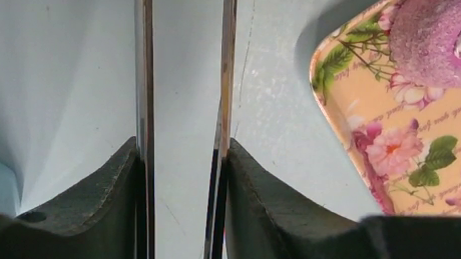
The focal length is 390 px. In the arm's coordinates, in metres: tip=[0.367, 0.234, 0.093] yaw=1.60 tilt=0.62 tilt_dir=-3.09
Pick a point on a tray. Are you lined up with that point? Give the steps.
Tray: pixel (423, 145)
Where the gripper would land if lowered vertically: (186, 96)
Error right in the picture ≈ 0.138 m
Error up in the picture ≈ -0.030 m
Picture right, in the arm's axes = (cos(yaw), sin(yaw)) = (cos(1.60), sin(1.60)) = (-0.029, 1.000)
Picture up, in the arm's axes = (-sin(yaw), cos(yaw)) = (-1.000, -0.029)
Move = error right · picture right + error up · picture up = 0.138 · (-0.029, 1.000) + (-0.030) · (-1.000, -0.029) = (0.026, 0.139) m
New position = tip + move = (0.367, 0.234) + (0.026, 0.139) = (0.393, 0.373) m
Distance to move = √(0.026² + 0.139²) = 0.141 m
Lined up (within 0.02 m)? 0.141 ≥ 0.02, so no
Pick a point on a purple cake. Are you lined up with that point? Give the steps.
Purple cake: pixel (429, 22)
Where the gripper would land if lowered vertically: (186, 96)
Error right in the picture ≈ 0.114 m
Error up in the picture ≈ 0.043 m
Picture right, in the arm's axes = (cos(yaw), sin(yaw)) = (cos(1.60), sin(1.60)) = (-0.029, 1.000)
Picture up, in the arm's axes = (-sin(yaw), cos(yaw)) = (-1.000, -0.029)
Move = error right · picture right + error up · picture up = 0.114 · (-0.029, 1.000) + 0.043 · (-1.000, -0.029) = (-0.046, 0.113) m
New position = tip + move = (0.367, 0.234) + (-0.046, 0.113) = (0.321, 0.347) m
Distance to move = √((-0.046)² + 0.113²) = 0.122 m
Lined up (within 0.02 m)? 0.122 ≥ 0.02, so no
